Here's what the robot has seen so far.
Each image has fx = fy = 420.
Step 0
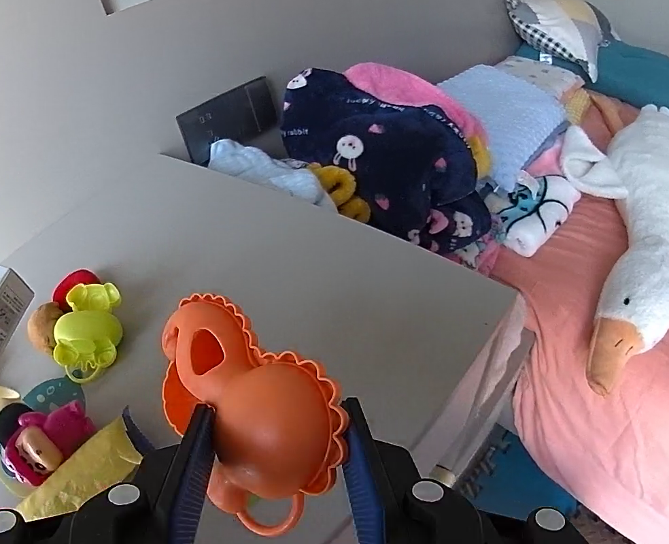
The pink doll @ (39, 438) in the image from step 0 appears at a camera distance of nineteen centimetres.
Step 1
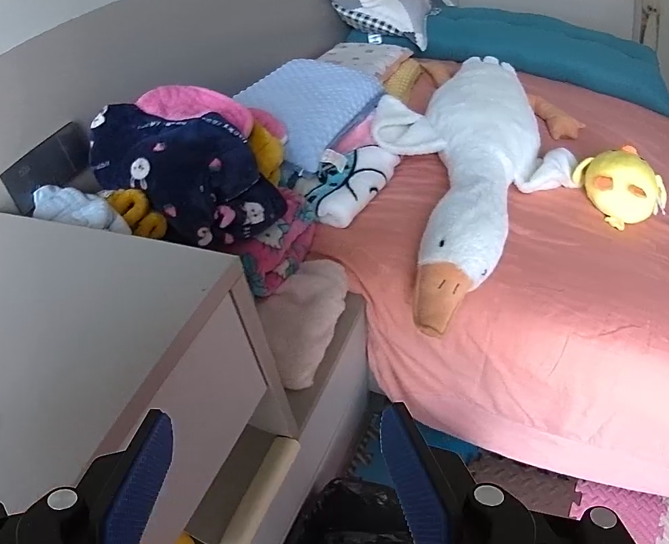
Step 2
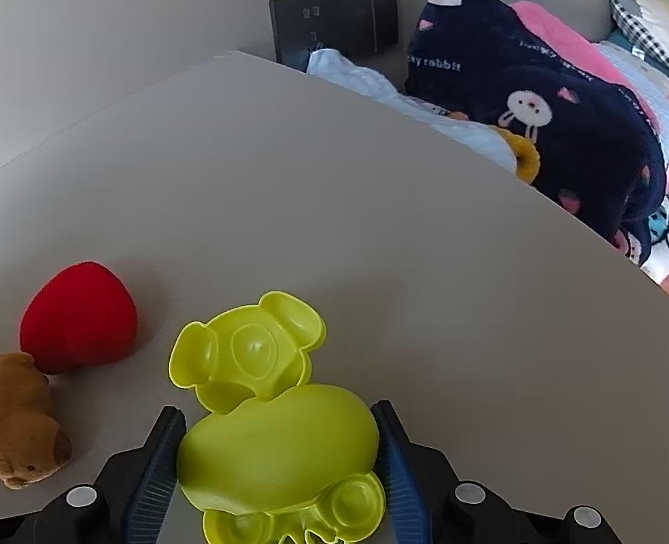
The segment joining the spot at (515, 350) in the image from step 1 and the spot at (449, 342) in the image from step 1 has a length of twelve centimetres.
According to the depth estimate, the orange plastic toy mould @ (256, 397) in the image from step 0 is eleven centimetres from the camera.
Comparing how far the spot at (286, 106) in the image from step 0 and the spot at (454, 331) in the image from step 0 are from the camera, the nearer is the spot at (454, 331) in the image from step 0.
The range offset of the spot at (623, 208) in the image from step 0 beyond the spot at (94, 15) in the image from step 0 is thirty-two centimetres.
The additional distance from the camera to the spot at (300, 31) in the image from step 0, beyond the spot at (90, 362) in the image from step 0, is thirty-eight centimetres.
